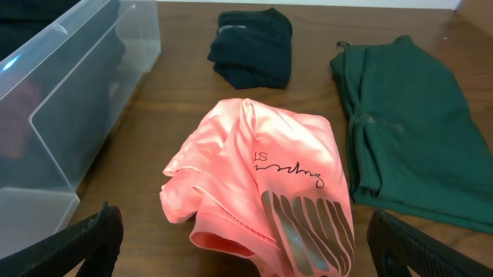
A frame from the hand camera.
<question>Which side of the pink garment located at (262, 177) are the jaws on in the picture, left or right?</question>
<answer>Left.</answer>
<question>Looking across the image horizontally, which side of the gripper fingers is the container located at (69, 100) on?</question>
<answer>Left.</answer>
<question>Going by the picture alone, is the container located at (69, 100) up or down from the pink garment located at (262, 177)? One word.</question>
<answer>Up.</answer>
